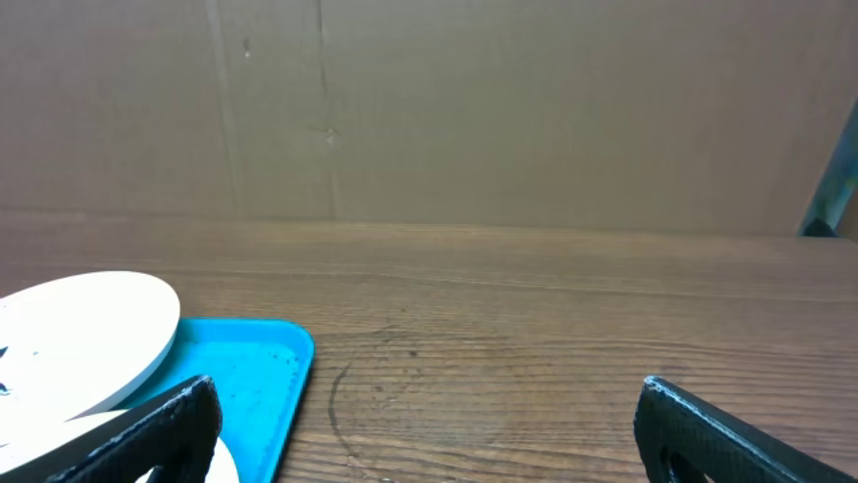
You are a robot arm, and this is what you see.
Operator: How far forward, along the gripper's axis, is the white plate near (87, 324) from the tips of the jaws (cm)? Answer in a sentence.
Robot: Along where the gripper points, the separation between its tips and the white plate near (87, 324) is 24.6 centimetres.
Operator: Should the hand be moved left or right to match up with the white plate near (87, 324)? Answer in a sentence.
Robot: Measured against the claw, the white plate near (87, 324) lies left.
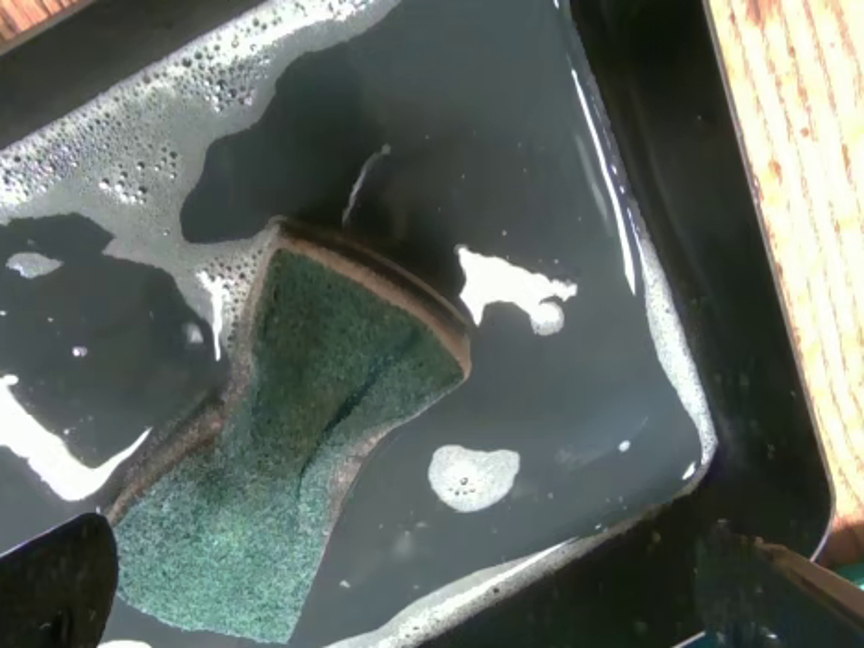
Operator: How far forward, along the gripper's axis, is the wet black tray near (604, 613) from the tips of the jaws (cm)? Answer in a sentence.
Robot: Along where the gripper points, the separation between its tips and the wet black tray is 4.6 centimetres.
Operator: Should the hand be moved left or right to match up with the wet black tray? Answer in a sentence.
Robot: Measured against the claw, the wet black tray lies right.
